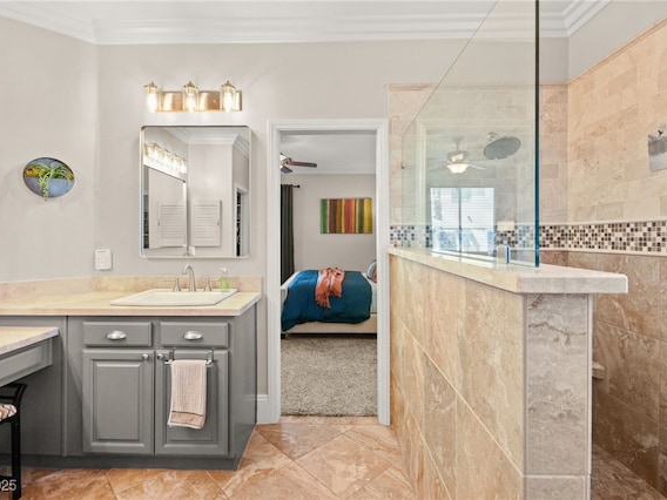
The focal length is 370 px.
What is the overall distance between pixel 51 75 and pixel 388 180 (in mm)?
2263

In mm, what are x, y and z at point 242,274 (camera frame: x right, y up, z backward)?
(-625, -165, -2537)

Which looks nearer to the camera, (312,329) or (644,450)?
(644,450)

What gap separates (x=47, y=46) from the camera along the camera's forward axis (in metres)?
2.32

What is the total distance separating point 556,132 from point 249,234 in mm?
2191

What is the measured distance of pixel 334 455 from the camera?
2.13 m

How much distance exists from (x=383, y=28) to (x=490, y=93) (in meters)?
1.68

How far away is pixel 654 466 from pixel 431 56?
8.59 ft

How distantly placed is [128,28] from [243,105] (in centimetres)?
89

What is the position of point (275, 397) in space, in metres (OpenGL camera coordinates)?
(-0.40, -1.00, -2.52)

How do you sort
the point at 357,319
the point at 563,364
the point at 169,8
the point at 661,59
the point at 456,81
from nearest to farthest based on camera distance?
1. the point at 563,364
2. the point at 456,81
3. the point at 661,59
4. the point at 169,8
5. the point at 357,319

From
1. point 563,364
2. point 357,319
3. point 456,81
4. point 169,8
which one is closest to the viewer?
point 563,364

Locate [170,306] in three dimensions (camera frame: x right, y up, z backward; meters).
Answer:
(-0.86, -0.30, -1.95)

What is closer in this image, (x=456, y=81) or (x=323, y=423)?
(x=456, y=81)

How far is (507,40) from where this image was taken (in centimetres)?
102

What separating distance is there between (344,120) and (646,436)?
243cm

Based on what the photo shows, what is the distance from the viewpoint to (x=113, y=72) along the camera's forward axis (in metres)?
2.49

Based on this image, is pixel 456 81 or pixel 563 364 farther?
pixel 456 81

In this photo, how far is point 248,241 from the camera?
253 cm

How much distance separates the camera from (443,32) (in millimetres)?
2476

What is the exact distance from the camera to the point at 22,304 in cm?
200

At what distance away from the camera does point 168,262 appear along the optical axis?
253cm

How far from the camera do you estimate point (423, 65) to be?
2511 mm
